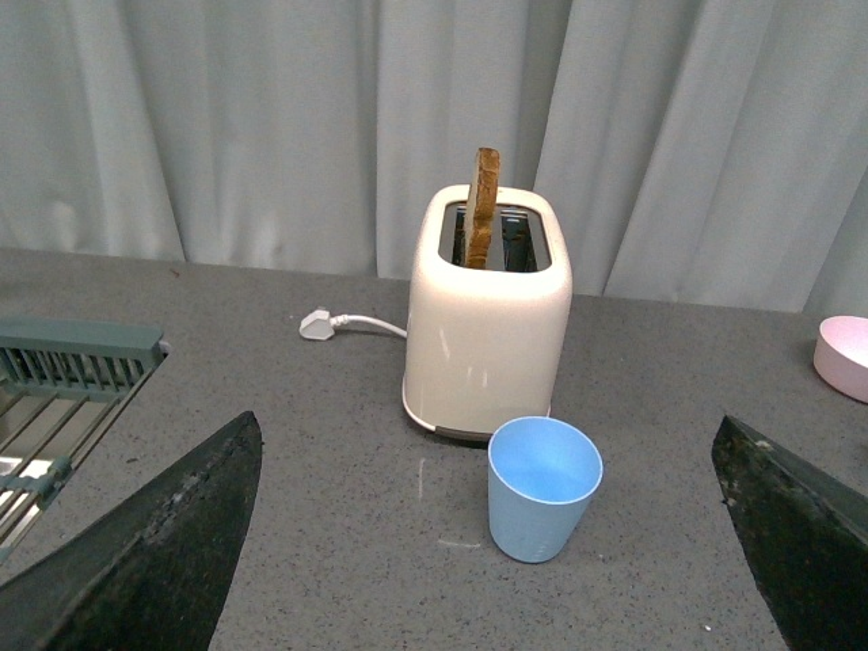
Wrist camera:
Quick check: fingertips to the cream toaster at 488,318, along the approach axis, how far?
0.28 m
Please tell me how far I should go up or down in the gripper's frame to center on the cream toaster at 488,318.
0.13 m down
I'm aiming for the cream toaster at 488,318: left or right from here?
Right
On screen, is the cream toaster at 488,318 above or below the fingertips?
Above
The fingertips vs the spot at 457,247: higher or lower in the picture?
Lower
